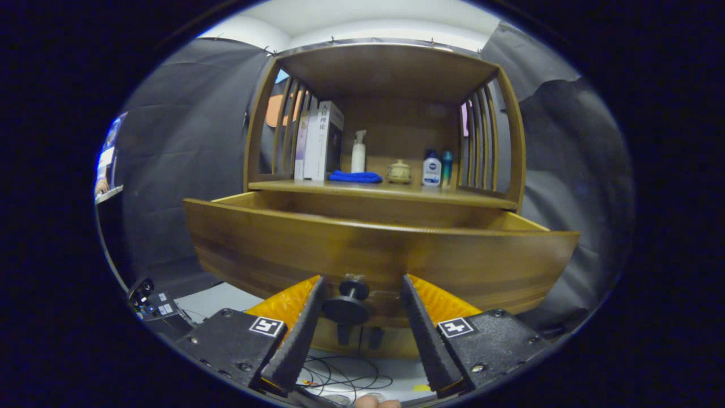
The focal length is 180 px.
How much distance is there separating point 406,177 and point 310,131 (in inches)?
12.96

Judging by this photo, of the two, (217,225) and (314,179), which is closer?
(217,225)

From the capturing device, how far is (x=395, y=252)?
0.141 meters

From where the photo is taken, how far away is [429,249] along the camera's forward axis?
0.137 meters

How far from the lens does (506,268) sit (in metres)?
0.133

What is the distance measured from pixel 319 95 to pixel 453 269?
2.366 feet

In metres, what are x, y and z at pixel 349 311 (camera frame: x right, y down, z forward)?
(-0.014, 0.094, 0.119)

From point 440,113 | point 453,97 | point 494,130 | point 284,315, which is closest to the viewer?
point 284,315

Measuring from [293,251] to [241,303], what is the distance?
1.055 m

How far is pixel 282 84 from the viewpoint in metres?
0.896

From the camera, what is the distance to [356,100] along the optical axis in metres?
0.576

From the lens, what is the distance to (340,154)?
1.983ft

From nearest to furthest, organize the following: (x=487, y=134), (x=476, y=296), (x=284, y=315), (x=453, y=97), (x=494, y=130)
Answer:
(x=284, y=315) < (x=476, y=296) < (x=494, y=130) < (x=487, y=134) < (x=453, y=97)

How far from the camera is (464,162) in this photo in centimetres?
53.7

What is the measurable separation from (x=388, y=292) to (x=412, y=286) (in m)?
0.039

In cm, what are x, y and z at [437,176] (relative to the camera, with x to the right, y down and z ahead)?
(22.8, -11.2, 55.9)

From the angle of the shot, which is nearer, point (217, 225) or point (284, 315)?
point (284, 315)

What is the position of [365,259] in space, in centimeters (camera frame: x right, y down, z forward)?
(-0.2, 5.1, 14.6)

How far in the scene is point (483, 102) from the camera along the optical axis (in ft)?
1.108

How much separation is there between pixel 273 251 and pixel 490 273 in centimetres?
21.4

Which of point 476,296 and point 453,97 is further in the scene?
point 453,97

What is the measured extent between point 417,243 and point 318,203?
0.332 metres

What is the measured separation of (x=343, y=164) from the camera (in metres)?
0.623
